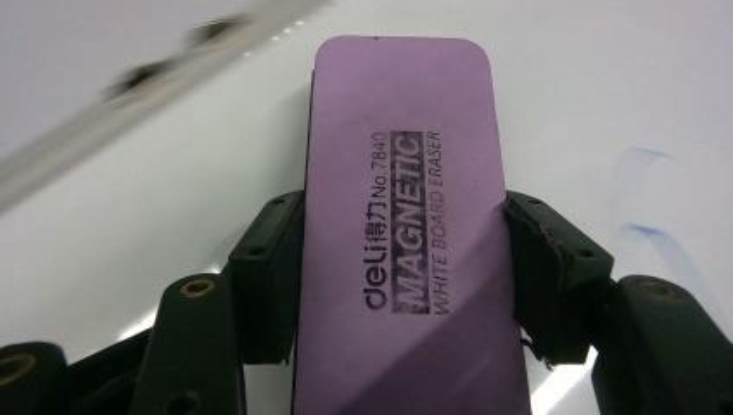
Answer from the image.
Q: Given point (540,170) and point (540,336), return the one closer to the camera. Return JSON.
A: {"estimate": "point (540,336)"}
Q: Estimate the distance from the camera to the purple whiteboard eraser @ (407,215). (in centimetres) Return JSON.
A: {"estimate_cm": 8.4}
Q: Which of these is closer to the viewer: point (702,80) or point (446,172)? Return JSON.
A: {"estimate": "point (446,172)"}
